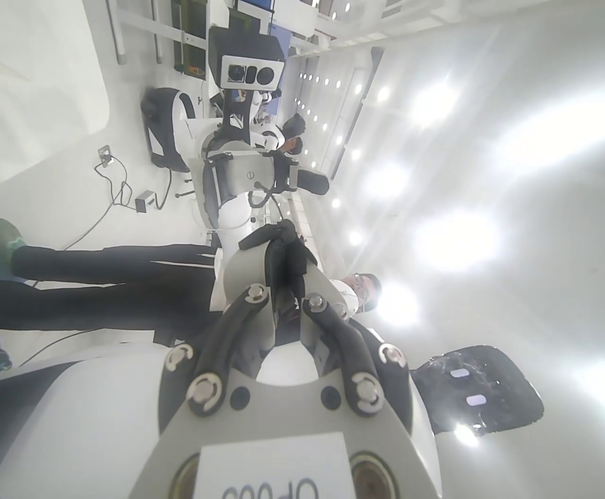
[INFO] the spot at (x=189, y=81) or the spot at (x=105, y=130) in front: The spot at (x=105, y=130)
[INFO] extra depth of the spot at (x=415, y=232) over the spot at (x=128, y=374): 3.81 m
[INFO] the spot at (x=305, y=264) distance from the spot at (x=105, y=130): 1.98 m
[INFO] farther target (the spot at (x=379, y=85), the spot at (x=305, y=264)): The spot at (x=379, y=85)
[INFO] the spot at (x=191, y=449) z-depth: 0.05 m
